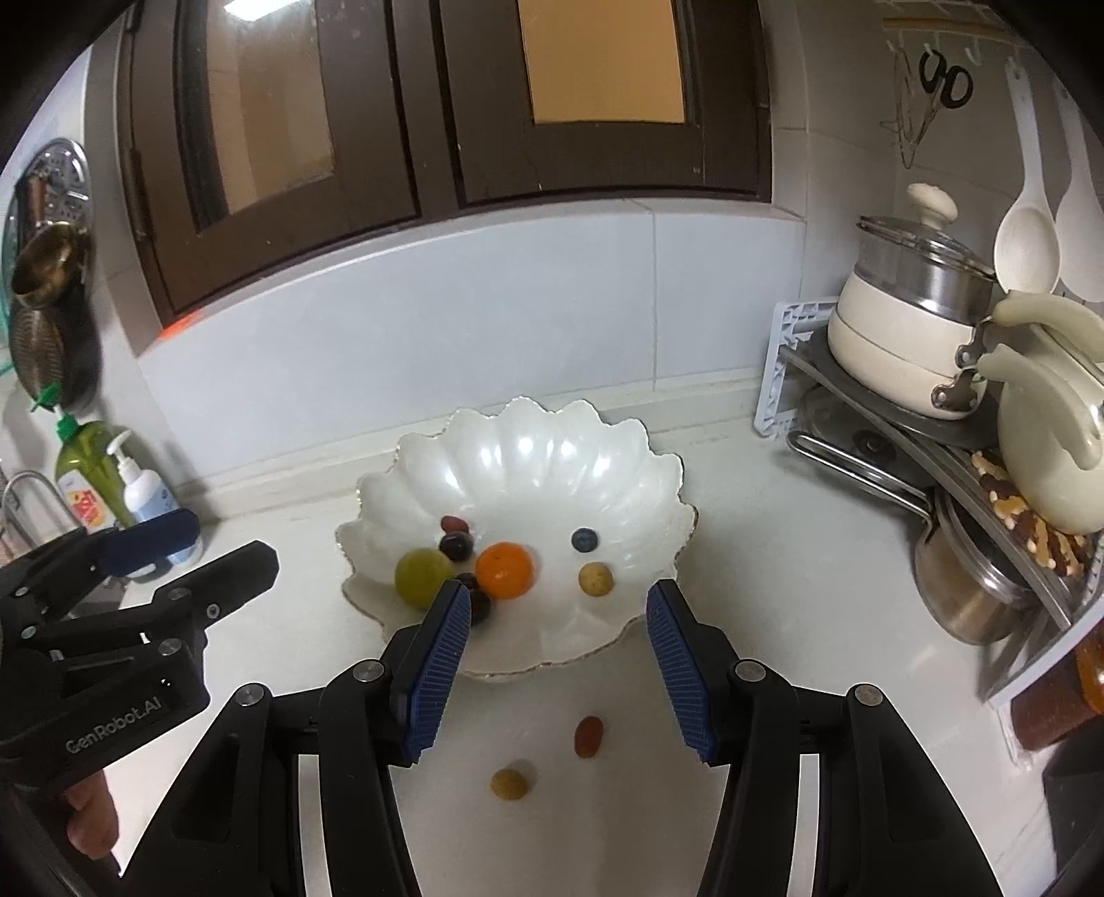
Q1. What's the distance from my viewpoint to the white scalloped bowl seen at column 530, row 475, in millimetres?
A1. The white scalloped bowl seen at column 530, row 475 sits about 429 millimetres away.

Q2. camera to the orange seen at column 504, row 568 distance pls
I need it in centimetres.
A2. Estimated at 31.5 centimetres.

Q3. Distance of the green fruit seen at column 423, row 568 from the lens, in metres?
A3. Somewhere near 0.304 metres.

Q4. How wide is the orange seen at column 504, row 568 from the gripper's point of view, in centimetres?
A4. Approximately 4.4 centimetres.

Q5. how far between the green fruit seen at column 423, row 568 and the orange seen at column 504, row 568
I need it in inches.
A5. Approximately 2.4 inches.

